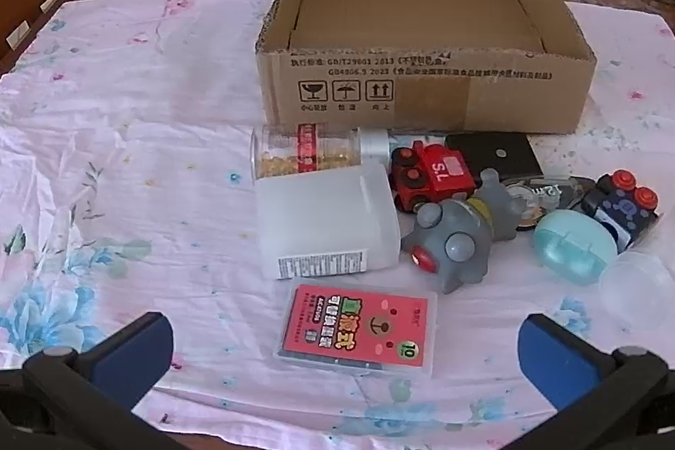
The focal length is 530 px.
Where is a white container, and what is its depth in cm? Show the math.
Pixel: (322, 223)
Endpoints: (259, 232), (395, 213)
Size in pixels = sqrt((395 - 259)^2 + (232 - 213)^2) = 137 px
True size: about 8.0 cm
Distance = focal length * true size / size in pixels = 530 * 8.0 / 137 = 30.9 cm
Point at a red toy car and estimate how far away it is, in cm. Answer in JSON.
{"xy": [425, 172], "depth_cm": 34.9}
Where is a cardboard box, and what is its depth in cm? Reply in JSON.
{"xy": [393, 34], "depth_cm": 49.3}
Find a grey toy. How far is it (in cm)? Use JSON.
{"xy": [452, 236], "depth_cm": 30.3}
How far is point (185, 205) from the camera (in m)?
0.365
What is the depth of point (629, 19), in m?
0.561
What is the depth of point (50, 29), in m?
0.544
